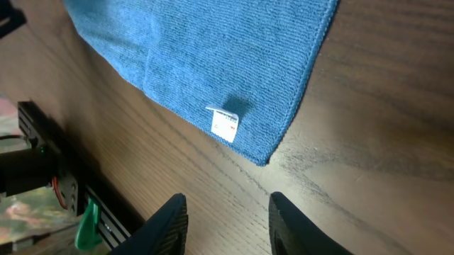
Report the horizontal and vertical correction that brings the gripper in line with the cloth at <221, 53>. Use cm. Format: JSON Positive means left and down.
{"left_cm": 0.3, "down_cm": -5.0}

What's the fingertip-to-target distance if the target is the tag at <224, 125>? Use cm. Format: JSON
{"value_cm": 8.8}

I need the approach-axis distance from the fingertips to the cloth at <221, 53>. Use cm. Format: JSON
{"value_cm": 10.2}

